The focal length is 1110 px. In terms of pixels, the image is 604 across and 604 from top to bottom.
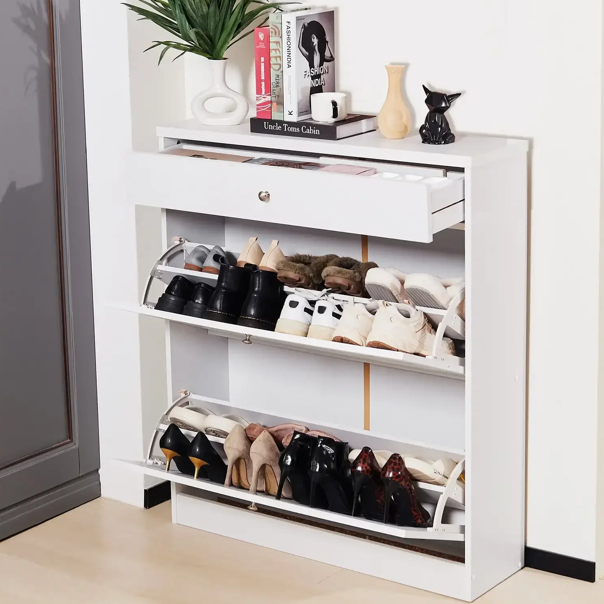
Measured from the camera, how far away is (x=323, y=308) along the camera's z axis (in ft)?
8.74

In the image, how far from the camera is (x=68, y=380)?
3154 millimetres

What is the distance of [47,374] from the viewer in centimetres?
309

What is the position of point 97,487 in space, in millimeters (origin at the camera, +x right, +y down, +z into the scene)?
(-594, 538, 3268)

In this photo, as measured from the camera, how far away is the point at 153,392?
126 inches

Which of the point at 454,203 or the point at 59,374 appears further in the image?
the point at 59,374

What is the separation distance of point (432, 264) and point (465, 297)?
334 millimetres

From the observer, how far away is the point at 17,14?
2.84 metres

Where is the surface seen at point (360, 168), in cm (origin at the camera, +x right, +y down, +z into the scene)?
(14, -31, 258)

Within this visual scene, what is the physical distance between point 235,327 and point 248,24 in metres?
0.84

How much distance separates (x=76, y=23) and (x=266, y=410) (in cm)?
117

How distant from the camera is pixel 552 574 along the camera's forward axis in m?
2.74

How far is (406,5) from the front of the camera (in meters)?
2.73

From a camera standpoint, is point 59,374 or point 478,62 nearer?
point 478,62

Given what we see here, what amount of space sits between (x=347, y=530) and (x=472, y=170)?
1072 millimetres

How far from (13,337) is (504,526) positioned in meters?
1.36

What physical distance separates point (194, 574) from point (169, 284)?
739 mm

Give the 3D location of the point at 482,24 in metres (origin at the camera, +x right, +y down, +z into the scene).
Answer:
(0.43, -0.66, 2.61)

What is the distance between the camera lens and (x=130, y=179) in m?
2.83

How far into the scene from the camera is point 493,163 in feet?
8.10

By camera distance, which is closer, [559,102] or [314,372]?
[559,102]
